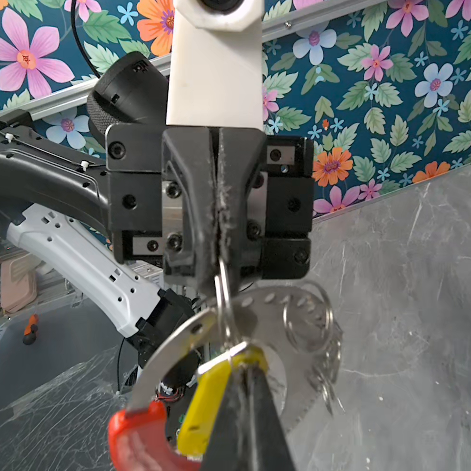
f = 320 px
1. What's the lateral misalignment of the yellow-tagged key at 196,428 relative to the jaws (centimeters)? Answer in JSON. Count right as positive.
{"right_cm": -1.0}
